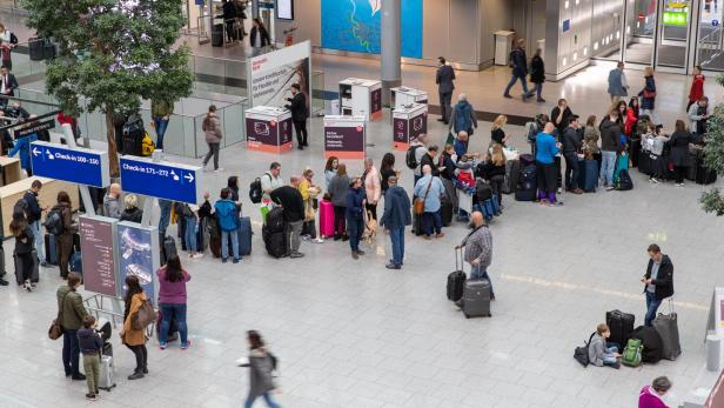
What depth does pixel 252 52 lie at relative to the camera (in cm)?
3419

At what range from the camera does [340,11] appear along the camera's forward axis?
33375mm

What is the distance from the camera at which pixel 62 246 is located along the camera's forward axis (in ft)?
58.7

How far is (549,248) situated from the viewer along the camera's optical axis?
62.5ft

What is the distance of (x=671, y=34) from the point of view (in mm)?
31297

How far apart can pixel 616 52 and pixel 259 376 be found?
2215cm

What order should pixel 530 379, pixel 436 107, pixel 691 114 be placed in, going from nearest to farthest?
pixel 530 379, pixel 691 114, pixel 436 107

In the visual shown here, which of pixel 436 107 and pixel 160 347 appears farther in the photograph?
pixel 436 107

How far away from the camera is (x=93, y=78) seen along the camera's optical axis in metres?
20.9

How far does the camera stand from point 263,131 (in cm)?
2433

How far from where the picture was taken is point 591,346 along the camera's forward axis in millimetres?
14953

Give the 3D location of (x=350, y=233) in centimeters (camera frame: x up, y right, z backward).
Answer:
(-45, -17, -1858)

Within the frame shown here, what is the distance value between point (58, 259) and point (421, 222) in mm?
5724

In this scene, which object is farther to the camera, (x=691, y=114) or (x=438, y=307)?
(x=691, y=114)

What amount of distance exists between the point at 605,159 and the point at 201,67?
1214cm

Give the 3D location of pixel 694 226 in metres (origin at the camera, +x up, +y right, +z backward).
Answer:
(-0.37, 5.50, -19.92)

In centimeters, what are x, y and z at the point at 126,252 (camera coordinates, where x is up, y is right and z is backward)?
(-64, -313, -1598)

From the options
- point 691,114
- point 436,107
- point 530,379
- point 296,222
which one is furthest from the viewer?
point 436,107

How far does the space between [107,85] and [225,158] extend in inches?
151

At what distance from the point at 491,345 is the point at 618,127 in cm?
720

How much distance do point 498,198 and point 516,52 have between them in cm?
854

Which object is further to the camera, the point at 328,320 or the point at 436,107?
the point at 436,107

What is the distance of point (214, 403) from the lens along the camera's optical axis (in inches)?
563
